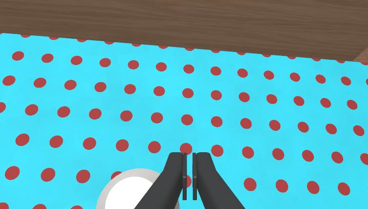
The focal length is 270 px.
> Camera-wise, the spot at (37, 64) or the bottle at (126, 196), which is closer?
Should be the bottle at (126, 196).
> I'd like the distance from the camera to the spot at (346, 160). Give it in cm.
29.0 cm, roughly.
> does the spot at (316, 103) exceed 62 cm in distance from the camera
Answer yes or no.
No.
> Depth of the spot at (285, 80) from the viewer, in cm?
Somewhere near 32.9 cm.
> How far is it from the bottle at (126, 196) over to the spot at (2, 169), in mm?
Looks like 179 mm.
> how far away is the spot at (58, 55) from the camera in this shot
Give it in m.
Close to 0.318 m.
